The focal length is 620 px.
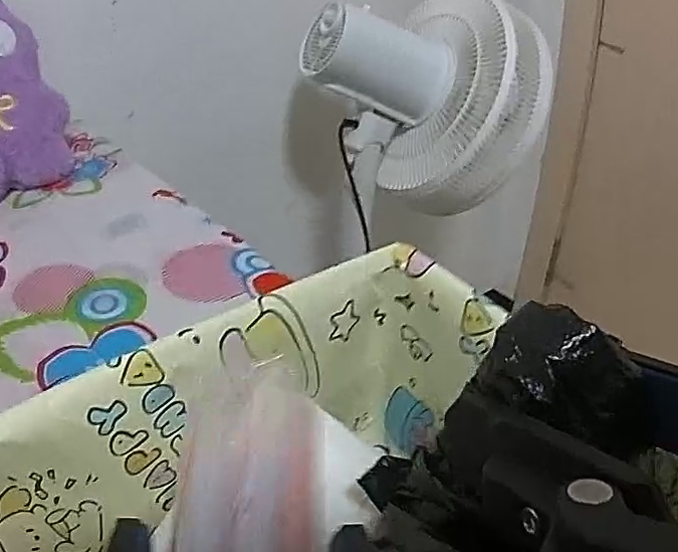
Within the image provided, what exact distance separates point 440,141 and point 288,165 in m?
0.255

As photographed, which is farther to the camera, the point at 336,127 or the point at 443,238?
the point at 443,238

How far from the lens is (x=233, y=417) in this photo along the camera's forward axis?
14.5 cm

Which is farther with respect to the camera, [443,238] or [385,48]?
[443,238]

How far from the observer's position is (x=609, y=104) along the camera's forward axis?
3.389ft

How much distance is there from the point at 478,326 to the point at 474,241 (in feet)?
3.650

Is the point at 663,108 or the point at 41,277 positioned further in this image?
the point at 663,108

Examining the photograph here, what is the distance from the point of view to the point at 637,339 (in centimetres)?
115.8

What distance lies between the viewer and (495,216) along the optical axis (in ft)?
4.174

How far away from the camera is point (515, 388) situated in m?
0.115

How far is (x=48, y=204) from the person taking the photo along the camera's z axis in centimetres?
44.6

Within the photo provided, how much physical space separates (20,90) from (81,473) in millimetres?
404

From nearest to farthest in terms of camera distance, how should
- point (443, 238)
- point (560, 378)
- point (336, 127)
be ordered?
point (560, 378) → point (336, 127) → point (443, 238)

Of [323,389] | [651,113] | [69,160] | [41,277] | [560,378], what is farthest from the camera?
[651,113]

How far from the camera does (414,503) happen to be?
118 millimetres

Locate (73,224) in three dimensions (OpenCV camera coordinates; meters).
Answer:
(-0.189, -0.042, 0.419)

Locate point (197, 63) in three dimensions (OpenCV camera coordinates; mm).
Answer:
(-156, -253, 686)

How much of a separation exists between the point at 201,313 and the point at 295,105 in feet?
1.754

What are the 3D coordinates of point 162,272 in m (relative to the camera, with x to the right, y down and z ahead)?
(-0.108, -0.003, 0.371)

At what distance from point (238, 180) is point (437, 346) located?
63.5 cm

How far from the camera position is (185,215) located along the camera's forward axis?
431 mm

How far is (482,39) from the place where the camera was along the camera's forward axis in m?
0.641

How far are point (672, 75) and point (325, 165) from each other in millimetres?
619
